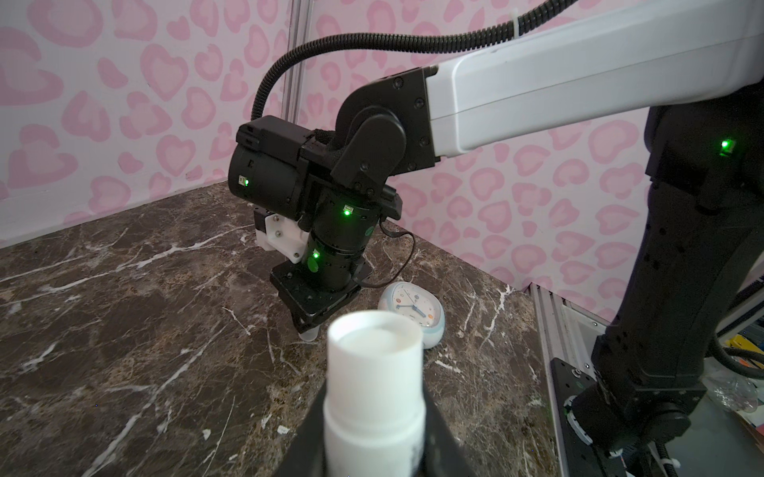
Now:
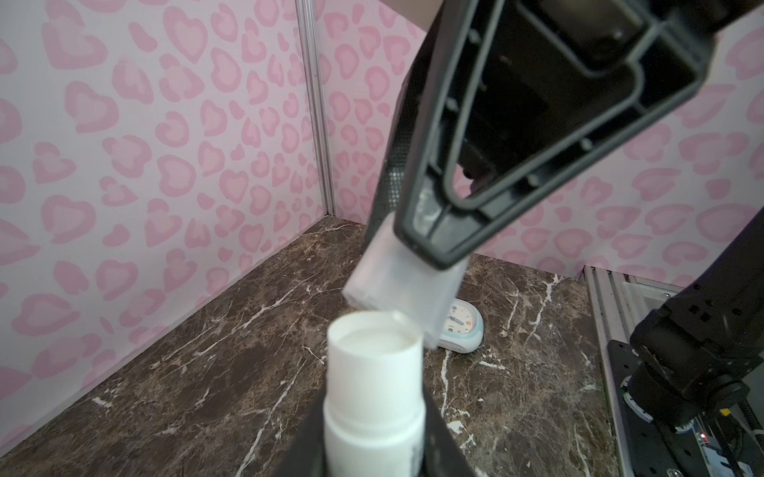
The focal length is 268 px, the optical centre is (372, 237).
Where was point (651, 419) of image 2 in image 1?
[590, 441]
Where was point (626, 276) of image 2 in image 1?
[563, 299]
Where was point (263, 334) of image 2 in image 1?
[167, 281]
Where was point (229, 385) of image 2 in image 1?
[94, 344]
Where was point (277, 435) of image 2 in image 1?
[161, 427]
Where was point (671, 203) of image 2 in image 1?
[620, 242]
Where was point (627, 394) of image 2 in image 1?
[570, 413]
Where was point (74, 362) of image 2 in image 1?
out of view
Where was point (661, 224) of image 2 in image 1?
[607, 259]
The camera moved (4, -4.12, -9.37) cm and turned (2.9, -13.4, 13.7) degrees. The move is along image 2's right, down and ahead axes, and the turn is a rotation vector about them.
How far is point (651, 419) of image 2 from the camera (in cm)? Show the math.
Same point in image 1: (590, 441)
Lens distortion: small, but non-square pixels can throw off triangulation
Depth ≈ 34.5 cm
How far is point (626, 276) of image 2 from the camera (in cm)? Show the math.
Same point in image 1: (563, 299)
Lens distortion: small
With the camera's turn undone = (563, 299) rotated by (-2.9, 13.4, -13.7) degrees = (696, 262)
Parallax in x = 696 − 626 = 70 px
Pixels from centre = 696 − 372 = 324 px
Depth = (focal length × move right − pixels from centre × move ahead) / parallax = (268 × 4 − 324 × (-9.37)) / 70 = (1072 − (-3035.88)) / 70 = 4107.88 / 70 = 58.7 cm
